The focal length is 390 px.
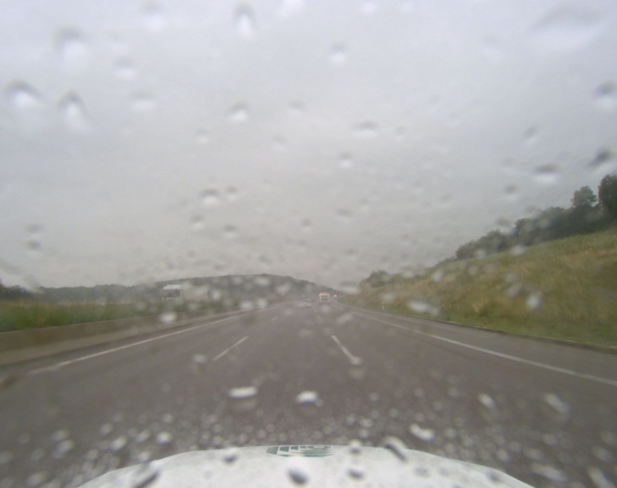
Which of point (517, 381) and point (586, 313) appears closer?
point (517, 381)

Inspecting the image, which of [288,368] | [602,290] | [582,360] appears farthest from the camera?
[602,290]

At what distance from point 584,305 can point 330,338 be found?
37.7 feet

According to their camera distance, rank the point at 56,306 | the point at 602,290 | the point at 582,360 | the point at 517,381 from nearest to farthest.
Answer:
1. the point at 517,381
2. the point at 582,360
3. the point at 56,306
4. the point at 602,290

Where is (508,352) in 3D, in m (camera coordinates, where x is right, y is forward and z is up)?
(5.32, 10.49, -2.88)

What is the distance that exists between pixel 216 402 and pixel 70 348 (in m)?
8.60

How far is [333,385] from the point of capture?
6.63m

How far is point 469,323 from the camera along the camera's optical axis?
21418mm

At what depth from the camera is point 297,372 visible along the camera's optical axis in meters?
7.73

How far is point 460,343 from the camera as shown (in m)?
12.6

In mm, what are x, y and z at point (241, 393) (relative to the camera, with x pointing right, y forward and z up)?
(-1089, 6029, -2353)

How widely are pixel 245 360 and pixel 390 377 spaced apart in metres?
3.84

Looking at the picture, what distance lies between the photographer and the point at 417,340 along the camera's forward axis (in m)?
13.9

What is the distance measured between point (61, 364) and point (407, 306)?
3948 cm

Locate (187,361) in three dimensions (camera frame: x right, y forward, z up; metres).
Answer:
(-3.01, 9.34, -2.86)

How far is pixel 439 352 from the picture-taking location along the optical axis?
10.3 m

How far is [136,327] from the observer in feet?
53.7

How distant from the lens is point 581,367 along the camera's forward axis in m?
8.33

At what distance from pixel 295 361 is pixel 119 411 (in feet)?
15.4

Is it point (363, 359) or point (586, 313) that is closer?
point (363, 359)

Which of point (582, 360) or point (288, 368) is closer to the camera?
point (288, 368)

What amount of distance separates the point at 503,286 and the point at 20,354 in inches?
1063

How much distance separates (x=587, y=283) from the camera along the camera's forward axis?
19.5m
